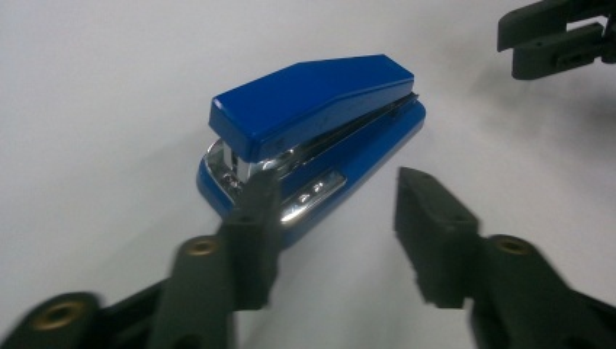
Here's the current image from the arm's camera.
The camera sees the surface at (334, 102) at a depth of 11.8 centimeters.
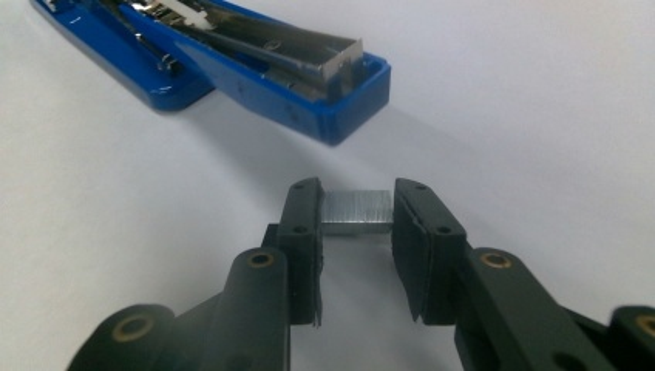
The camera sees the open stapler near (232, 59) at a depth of 10.0 centimeters.
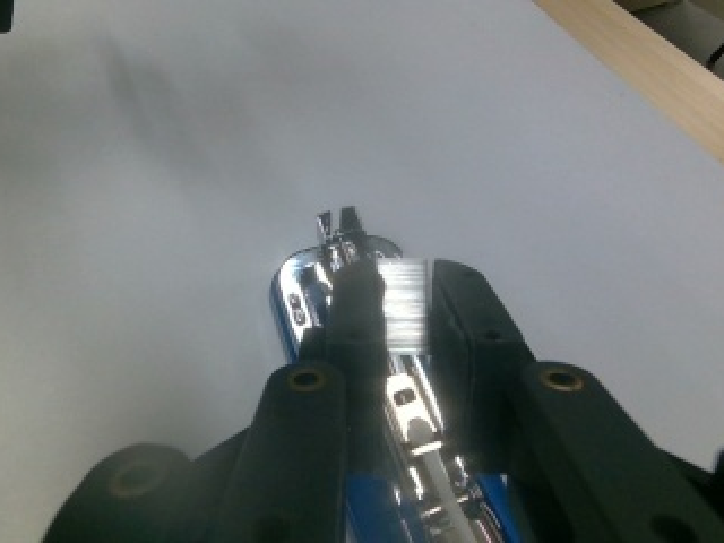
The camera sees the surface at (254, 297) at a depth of 20.5 centimeters.
